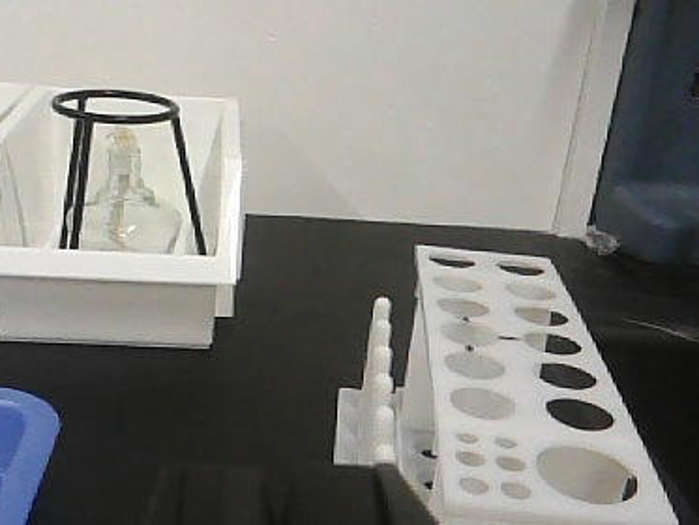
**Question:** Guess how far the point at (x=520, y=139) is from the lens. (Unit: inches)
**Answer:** Approximately 32.1 in.

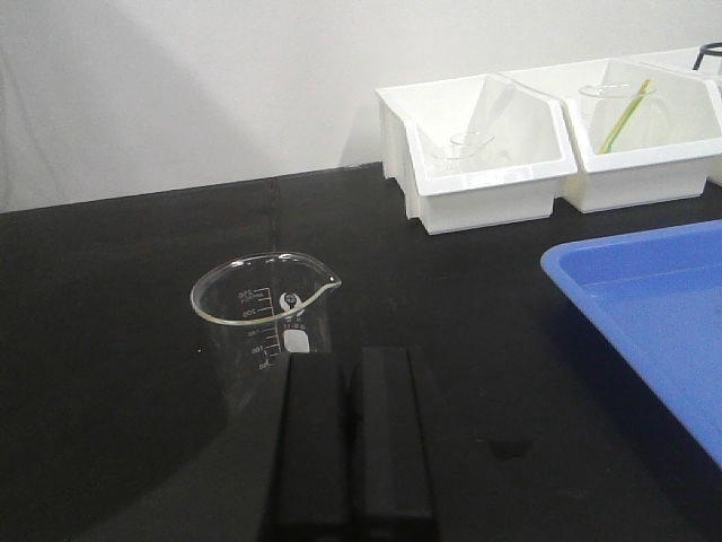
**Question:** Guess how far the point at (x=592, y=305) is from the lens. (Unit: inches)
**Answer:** Approximately 14.6 in.

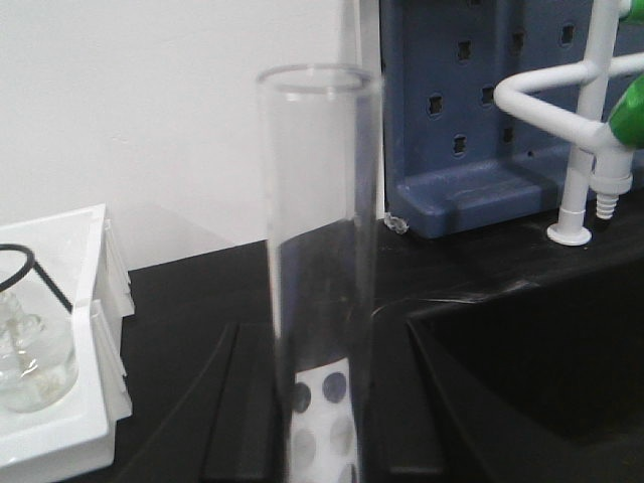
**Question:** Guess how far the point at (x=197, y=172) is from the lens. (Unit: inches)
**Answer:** Approximately 22.0 in.

